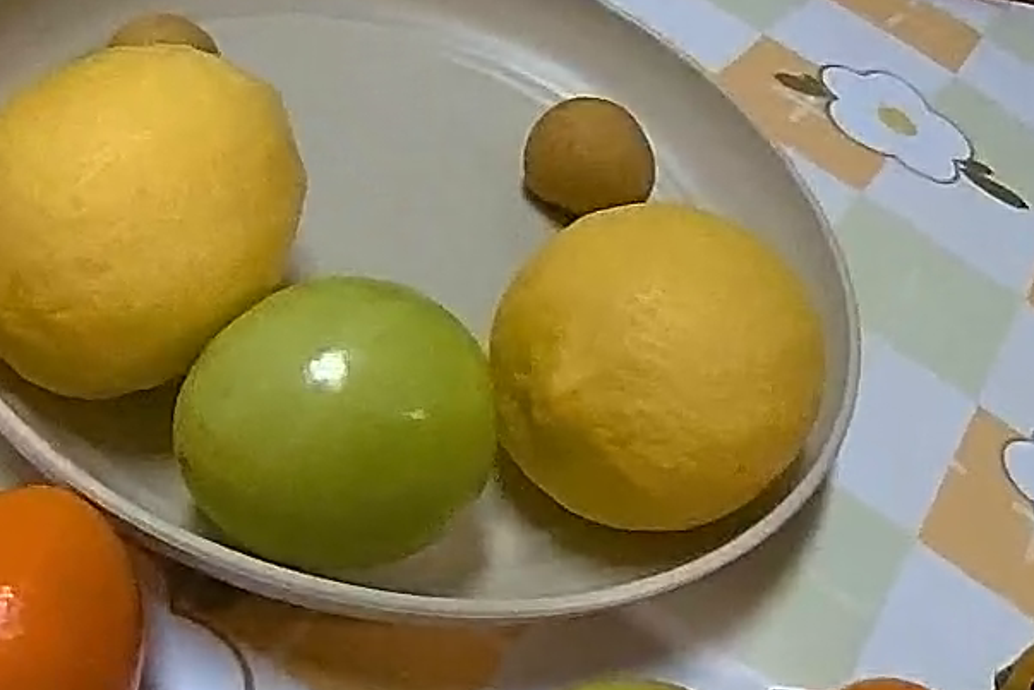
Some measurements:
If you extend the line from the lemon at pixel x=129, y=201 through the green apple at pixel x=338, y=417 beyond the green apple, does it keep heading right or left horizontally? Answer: right
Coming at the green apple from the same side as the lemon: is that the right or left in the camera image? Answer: left
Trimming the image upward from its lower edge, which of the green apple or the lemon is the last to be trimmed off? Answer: the lemon
